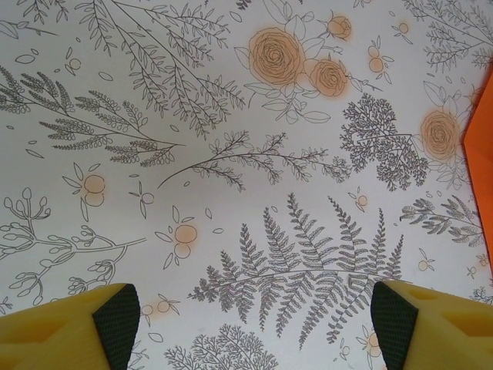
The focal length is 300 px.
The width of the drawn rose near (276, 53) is 4.0 centimetres.
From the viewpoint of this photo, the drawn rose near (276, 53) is 20.1 centimetres away.
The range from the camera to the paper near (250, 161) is 19.3 centimetres.
